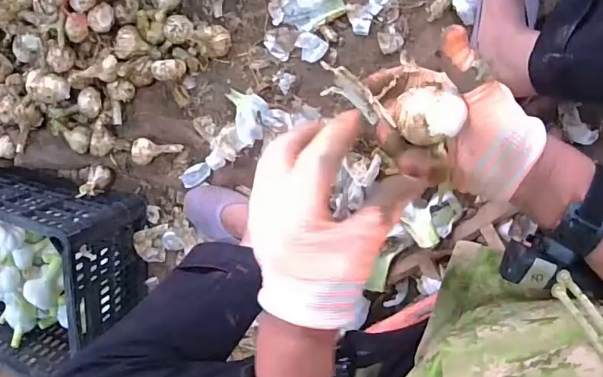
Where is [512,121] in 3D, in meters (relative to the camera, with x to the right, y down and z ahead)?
(0.137, -0.041, 0.278)

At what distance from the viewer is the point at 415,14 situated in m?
0.602

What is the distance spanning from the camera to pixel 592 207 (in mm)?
275

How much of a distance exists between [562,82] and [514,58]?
7.9cm

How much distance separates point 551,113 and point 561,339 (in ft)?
1.483

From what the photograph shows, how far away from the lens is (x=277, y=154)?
0.946ft

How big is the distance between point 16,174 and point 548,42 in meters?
0.894

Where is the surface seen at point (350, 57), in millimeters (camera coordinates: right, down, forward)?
(69, -182, 630)

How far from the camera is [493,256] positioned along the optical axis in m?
0.390

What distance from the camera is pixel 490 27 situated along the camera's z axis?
1.643ft

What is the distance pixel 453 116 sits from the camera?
287 mm

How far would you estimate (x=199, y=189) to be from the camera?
0.717m

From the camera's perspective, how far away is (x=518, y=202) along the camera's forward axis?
0.307m

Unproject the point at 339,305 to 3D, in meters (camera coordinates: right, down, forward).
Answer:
(0.023, 0.073, 0.285)

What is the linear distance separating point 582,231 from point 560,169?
47 mm

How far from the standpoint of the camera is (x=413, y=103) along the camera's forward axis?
28.9 centimetres
